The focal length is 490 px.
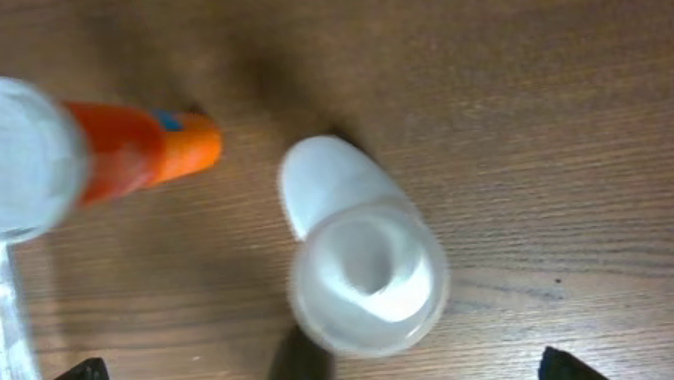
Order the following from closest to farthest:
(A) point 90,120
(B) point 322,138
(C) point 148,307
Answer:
(A) point 90,120, (B) point 322,138, (C) point 148,307

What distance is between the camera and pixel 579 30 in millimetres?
219

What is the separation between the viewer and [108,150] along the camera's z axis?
0.122m

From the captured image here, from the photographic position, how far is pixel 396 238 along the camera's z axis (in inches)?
3.84

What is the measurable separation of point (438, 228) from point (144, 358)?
0.164 metres

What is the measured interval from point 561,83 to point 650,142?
0.159ft

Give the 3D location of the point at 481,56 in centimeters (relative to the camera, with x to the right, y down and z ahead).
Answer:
(6.4, -5.9, 22.1)

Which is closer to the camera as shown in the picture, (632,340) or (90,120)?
(90,120)

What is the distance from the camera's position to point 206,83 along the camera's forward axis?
8.81 inches

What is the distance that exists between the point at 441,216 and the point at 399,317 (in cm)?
13.7

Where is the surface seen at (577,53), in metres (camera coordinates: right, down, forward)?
(0.105, -0.060, 0.220)

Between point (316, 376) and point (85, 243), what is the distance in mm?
133

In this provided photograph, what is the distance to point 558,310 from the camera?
23.6cm

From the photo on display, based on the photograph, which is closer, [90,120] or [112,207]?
[90,120]

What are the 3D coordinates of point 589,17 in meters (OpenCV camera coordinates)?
(0.108, -0.074, 0.218)

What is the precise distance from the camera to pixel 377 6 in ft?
0.717

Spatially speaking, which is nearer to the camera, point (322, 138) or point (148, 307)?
point (322, 138)

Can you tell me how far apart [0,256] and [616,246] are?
29.1 centimetres

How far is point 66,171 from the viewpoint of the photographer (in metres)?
0.094

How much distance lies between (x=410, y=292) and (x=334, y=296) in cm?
1.5

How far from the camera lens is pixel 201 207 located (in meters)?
0.232

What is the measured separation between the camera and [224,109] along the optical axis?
0.225 meters

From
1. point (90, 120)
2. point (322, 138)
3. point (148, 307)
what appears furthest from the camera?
point (148, 307)
